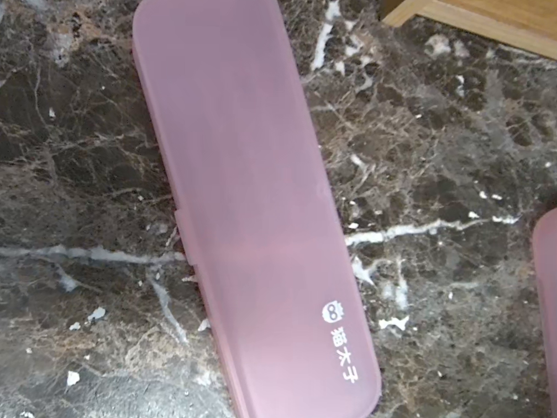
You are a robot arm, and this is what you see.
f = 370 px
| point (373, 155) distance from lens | 9.1in |
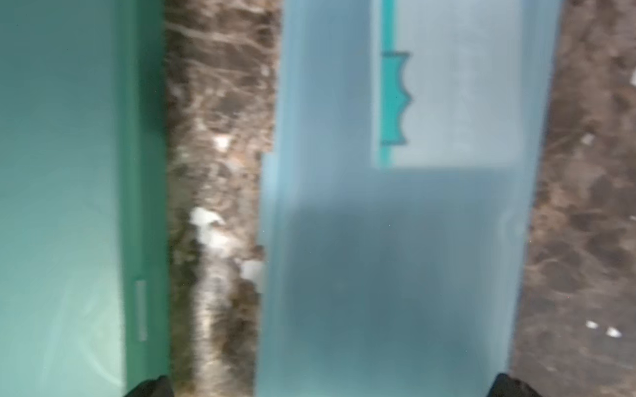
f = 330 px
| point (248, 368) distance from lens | 4.7in |
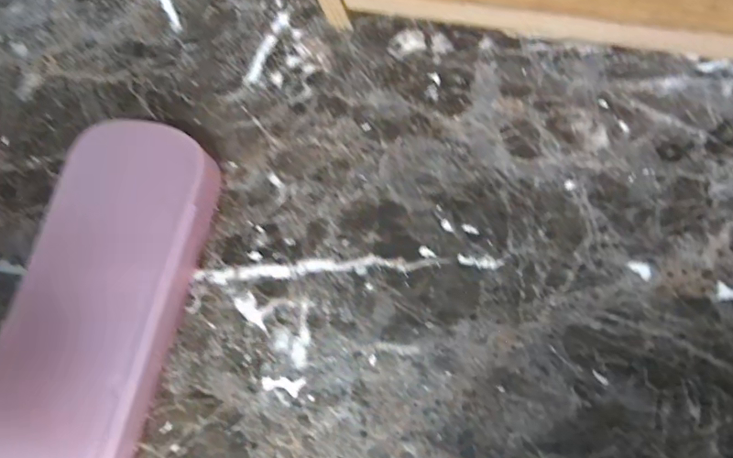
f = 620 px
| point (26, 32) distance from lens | 14.4in |
